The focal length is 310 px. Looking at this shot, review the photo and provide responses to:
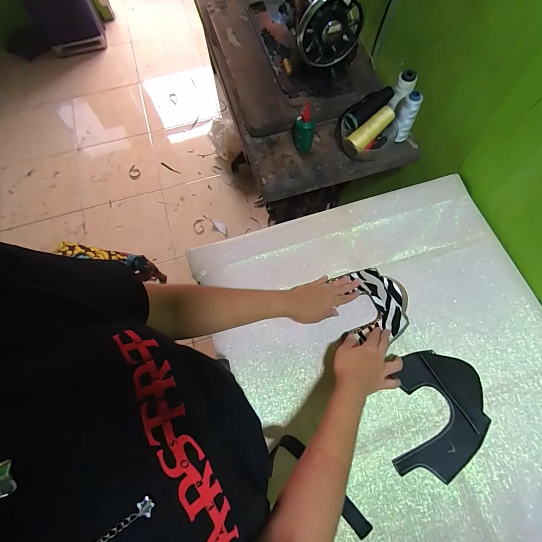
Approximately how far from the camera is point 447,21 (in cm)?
62.3

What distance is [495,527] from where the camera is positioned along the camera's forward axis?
0.469 meters

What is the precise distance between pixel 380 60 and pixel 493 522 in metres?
1.008

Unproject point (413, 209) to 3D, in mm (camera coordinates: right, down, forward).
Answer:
(303, -131, 668)

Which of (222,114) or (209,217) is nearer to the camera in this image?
(209,217)

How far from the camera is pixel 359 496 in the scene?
489 millimetres

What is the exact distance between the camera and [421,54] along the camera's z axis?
71.1 cm

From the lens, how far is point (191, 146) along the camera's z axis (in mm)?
1716

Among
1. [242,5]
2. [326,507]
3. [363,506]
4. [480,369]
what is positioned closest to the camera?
[326,507]

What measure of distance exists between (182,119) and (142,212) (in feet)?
2.349

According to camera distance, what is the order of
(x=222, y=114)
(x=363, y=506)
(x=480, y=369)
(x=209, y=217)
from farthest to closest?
(x=222, y=114) > (x=209, y=217) > (x=480, y=369) > (x=363, y=506)

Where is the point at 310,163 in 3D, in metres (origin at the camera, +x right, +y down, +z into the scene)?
(0.094, -0.253, 0.736)

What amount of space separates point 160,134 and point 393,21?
4.562 ft

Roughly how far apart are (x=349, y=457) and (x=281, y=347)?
0.751 ft

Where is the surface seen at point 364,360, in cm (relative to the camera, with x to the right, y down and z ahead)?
(14.5, 14.0, 48.8)

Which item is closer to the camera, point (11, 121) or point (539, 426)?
point (539, 426)

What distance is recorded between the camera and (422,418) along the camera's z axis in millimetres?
523

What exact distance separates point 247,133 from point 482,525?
2.819ft

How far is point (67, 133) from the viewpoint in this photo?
1687 mm

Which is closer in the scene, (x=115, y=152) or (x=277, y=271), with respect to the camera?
(x=277, y=271)

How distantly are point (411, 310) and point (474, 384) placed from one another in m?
0.157

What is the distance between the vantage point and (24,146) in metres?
1.629

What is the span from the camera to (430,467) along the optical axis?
1.624 feet
